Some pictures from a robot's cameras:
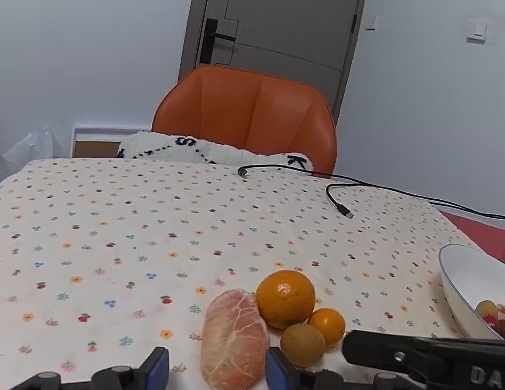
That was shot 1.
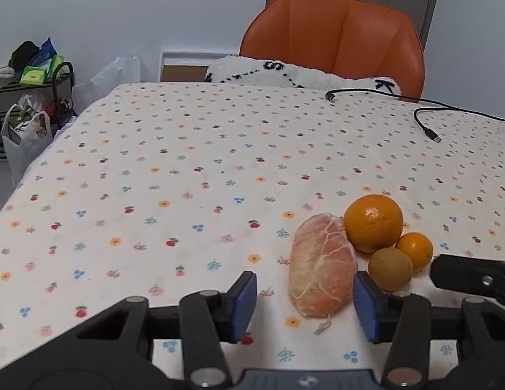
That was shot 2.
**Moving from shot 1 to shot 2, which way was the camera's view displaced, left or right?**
Left

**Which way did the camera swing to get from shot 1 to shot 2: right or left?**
Left

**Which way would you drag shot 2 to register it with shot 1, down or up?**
Down

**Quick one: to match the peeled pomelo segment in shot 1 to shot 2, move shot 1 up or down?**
Up

